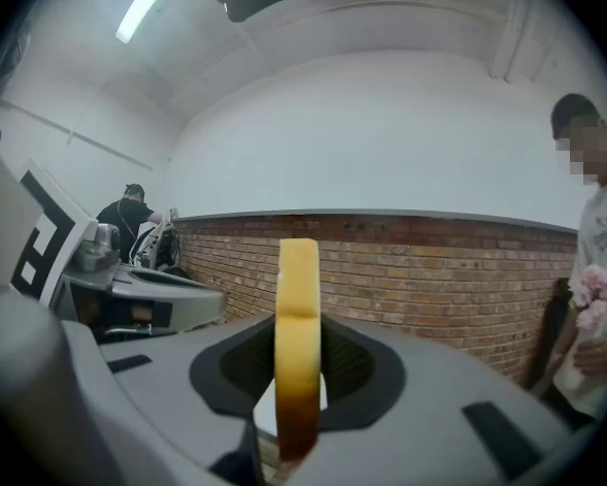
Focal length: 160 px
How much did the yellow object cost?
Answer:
I can't tell its price from the photo.
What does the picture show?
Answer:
A wide-angle view from a gripper shows a yellow upright object in front of a white and brick wall, with a person at each side of the room.
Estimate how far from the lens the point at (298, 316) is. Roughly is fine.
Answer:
9 cm
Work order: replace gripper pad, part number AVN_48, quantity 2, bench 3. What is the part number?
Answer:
AVN_48
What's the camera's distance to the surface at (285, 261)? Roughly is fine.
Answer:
10 cm
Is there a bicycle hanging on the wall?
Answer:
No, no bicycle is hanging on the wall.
